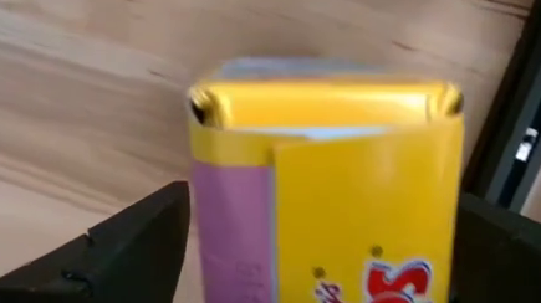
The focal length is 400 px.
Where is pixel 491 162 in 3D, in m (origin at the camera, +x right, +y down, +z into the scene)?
(0.098, 0.005, 0.177)

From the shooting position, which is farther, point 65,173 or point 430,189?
point 65,173

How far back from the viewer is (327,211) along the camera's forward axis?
0.061m

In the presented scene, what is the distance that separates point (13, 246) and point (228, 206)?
0.173 m

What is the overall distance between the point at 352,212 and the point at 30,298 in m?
0.043

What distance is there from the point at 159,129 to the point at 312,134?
0.434 ft

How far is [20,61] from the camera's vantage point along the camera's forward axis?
0.168 m

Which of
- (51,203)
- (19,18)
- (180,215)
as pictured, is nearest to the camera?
(180,215)

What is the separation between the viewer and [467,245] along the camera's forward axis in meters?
0.089

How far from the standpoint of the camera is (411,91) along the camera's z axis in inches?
2.36

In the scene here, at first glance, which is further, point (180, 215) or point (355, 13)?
point (355, 13)

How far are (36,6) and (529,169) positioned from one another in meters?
0.219

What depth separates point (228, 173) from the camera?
0.062 m

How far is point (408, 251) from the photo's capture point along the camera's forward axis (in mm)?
64

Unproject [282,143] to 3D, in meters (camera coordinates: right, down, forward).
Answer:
(0.002, -0.001, 0.059)

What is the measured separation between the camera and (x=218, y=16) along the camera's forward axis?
16.7 cm

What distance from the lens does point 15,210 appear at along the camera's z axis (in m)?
0.186

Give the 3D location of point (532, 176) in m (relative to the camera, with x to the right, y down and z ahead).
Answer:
(0.115, 0.011, 0.174)

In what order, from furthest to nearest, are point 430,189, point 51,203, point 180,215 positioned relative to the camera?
1. point 51,203
2. point 180,215
3. point 430,189

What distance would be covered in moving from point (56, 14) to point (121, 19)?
0.086 ft

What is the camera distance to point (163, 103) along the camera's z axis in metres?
0.176

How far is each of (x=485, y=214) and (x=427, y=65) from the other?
109mm

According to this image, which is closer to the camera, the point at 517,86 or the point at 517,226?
the point at 517,226
